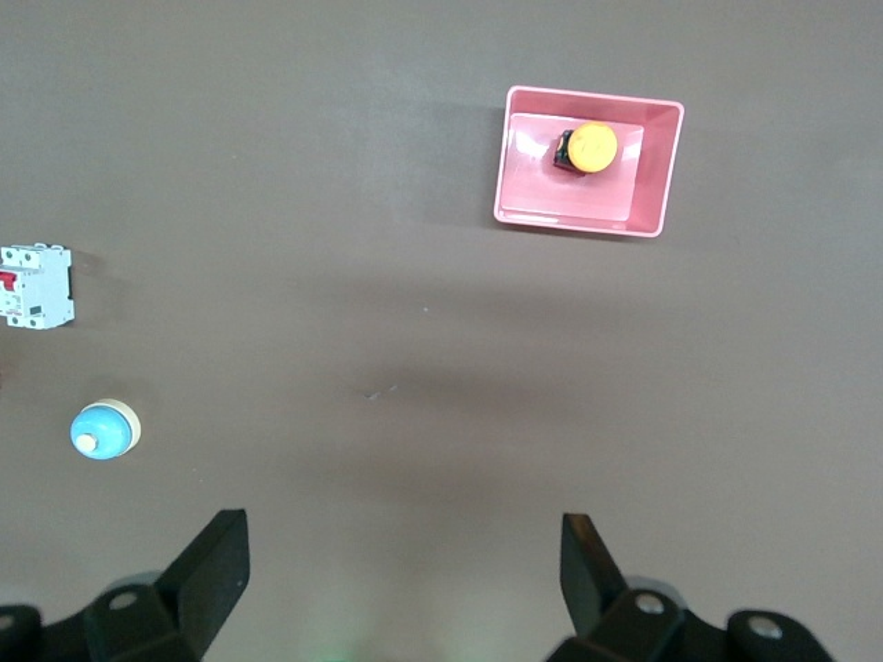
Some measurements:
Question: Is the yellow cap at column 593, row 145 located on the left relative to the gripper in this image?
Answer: No

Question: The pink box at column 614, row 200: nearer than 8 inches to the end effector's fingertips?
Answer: No

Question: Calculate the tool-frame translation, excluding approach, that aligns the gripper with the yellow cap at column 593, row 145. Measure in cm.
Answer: right 13.2 and up 17.8

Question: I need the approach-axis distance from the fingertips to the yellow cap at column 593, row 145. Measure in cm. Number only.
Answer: 28.2

